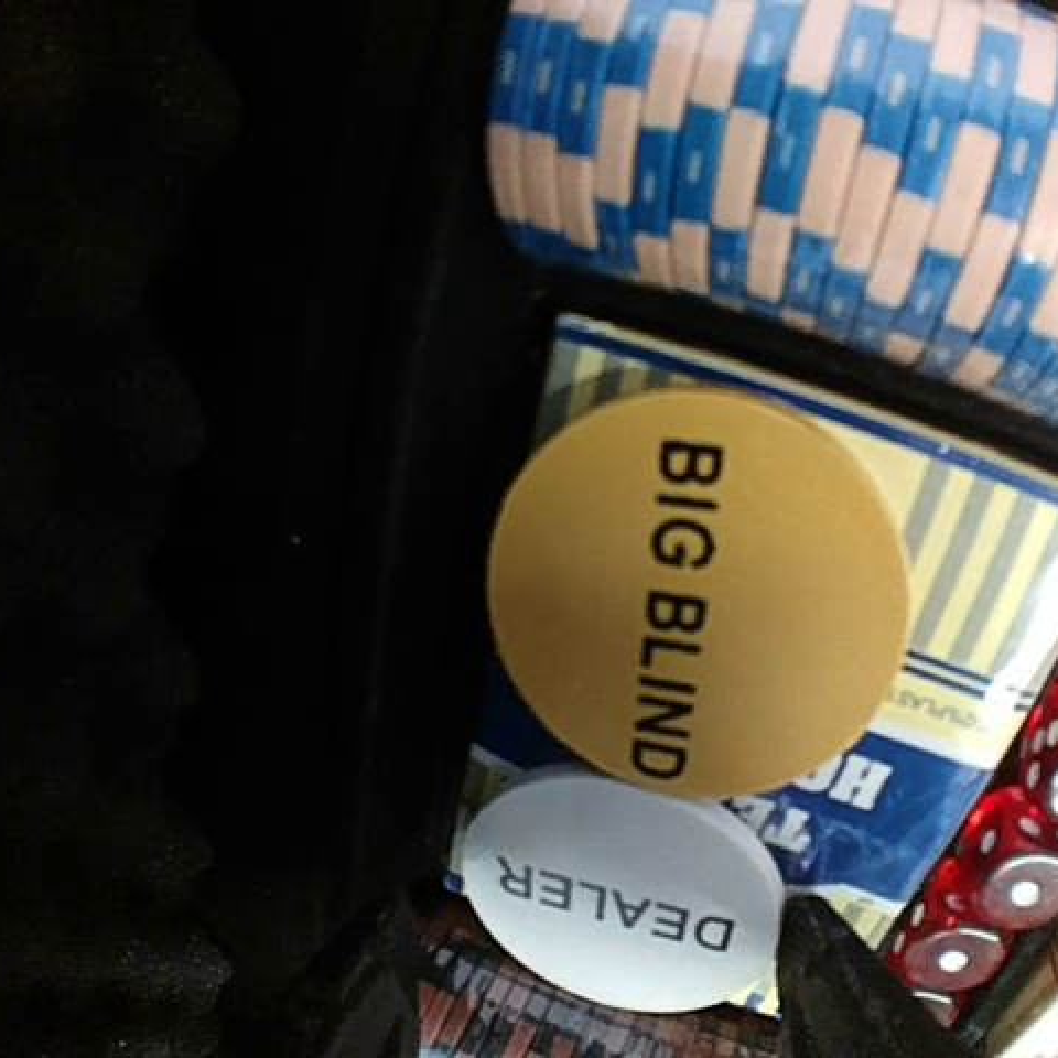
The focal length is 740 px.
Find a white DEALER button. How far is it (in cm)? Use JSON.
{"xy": [620, 893], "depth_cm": 9.4}
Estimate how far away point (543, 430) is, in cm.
8.2
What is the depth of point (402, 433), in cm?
7.4
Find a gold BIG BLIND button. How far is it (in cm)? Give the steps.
Position in the image: (695, 591)
Edge pixels: (489, 546), (907, 638)
Span in pixels = √((907 − 489)² + (638 − 546)²) = 428 px
True span ≈ 4.7 cm
Depth = focal length × true span ÷ span in pixels = 740 × 4.7 ÷ 428 = 8.1 cm
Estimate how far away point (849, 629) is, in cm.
7.5
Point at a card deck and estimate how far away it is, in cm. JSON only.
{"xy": [979, 640], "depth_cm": 7.3}
